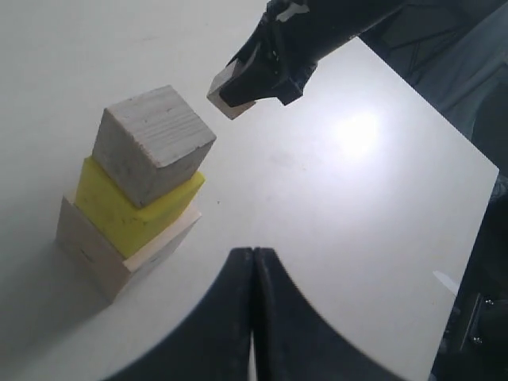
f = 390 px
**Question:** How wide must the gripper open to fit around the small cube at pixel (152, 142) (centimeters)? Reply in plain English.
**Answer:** In reality, the small cube at pixel (152, 142) is 6.9 centimeters wide.

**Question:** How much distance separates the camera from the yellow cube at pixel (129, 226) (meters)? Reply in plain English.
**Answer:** In camera coordinates, the yellow cube at pixel (129, 226) has a depth of 0.265 meters.

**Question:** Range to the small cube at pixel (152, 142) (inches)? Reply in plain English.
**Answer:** The z-distance from the camera to the small cube at pixel (152, 142) is 9.0 inches.

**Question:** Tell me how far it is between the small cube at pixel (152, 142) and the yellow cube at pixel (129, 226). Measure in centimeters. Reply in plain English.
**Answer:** The 3D distance between the small cube at pixel (152, 142) and the yellow cube at pixel (129, 226) comes to 7.0 centimeters.

